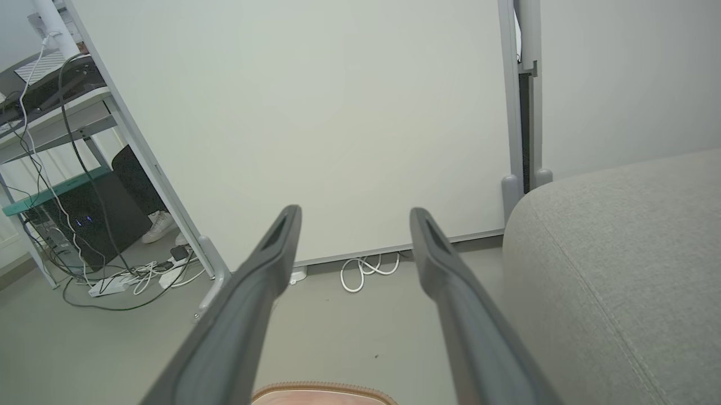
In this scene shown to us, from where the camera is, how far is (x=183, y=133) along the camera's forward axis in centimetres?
76.5

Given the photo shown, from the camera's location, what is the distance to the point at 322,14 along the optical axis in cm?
59.2

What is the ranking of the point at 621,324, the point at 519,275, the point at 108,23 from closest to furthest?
the point at 621,324 < the point at 519,275 < the point at 108,23

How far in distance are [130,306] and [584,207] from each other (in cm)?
155.4

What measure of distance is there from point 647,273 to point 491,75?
1.667 ft

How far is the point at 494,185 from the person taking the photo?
726mm

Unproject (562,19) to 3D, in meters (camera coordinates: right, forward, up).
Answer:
(0.422, 0.538, 0.372)

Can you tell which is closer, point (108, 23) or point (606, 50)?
point (606, 50)

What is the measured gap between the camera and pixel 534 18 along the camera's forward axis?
54.5 cm

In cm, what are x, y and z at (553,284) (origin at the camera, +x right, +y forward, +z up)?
(23.1, 31.4, -9.9)

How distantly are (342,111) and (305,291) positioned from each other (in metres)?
0.59

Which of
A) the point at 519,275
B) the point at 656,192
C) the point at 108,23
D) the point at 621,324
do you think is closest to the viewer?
the point at 621,324

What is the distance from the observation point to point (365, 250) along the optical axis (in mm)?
879

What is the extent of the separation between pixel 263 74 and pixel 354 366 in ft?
2.40

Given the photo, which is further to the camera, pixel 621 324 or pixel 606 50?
pixel 606 50

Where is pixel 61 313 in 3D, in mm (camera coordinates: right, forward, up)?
(-1444, 1261, -550)

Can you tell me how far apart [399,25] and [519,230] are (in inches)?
19.02

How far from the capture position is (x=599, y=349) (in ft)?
0.76

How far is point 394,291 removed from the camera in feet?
2.63

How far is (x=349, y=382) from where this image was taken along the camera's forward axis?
1.963 feet

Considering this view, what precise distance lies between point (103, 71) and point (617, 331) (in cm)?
112.9

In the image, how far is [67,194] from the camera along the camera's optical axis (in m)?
1.31
